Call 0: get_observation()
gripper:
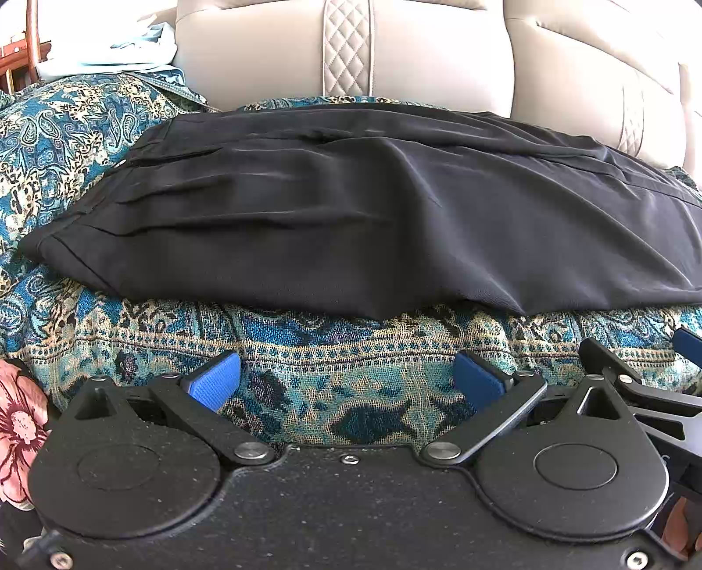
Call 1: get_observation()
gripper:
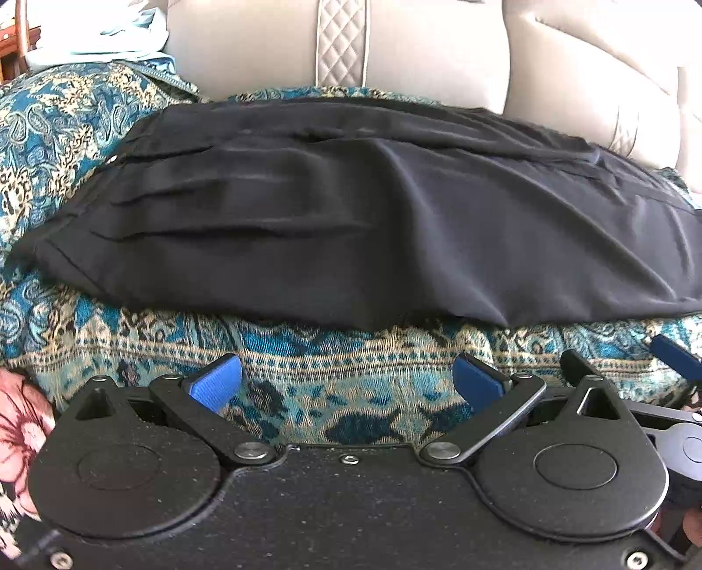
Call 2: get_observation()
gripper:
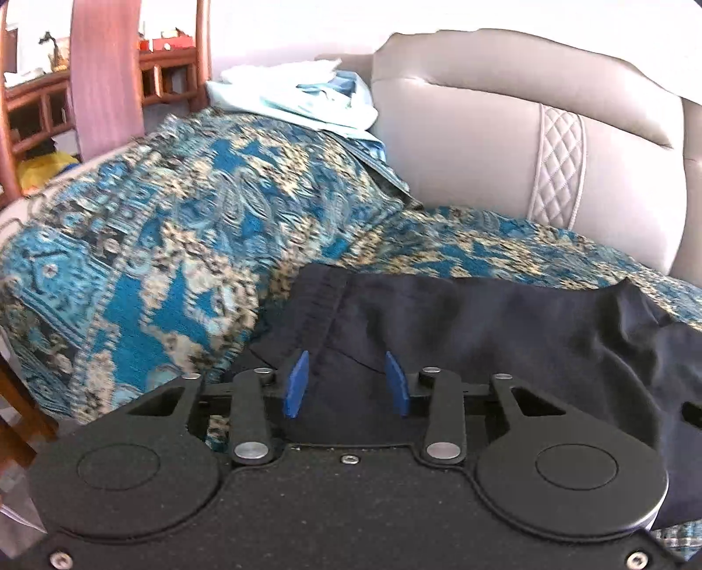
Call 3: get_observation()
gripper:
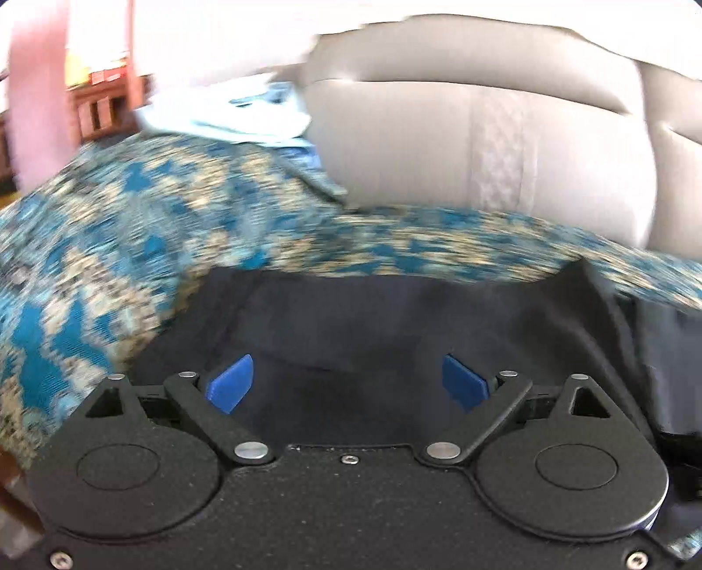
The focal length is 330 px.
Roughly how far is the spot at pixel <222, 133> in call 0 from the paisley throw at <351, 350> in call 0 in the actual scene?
25.9 centimeters
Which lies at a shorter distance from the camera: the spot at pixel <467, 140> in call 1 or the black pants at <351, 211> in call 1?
Closer: the black pants at <351, 211> in call 1
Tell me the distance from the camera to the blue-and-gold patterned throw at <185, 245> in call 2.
About 25.1 centimeters from the camera.
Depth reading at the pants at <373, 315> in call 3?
I'd estimate 25.0 centimeters.
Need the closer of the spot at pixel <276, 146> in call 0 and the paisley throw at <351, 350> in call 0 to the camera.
The paisley throw at <351, 350> in call 0 is nearer.
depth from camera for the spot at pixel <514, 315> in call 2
Roughly 27.7 centimeters.
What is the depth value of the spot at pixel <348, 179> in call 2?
Around 46.8 centimeters.
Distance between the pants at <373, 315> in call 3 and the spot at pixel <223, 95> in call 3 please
It comes to 60.2 centimeters.
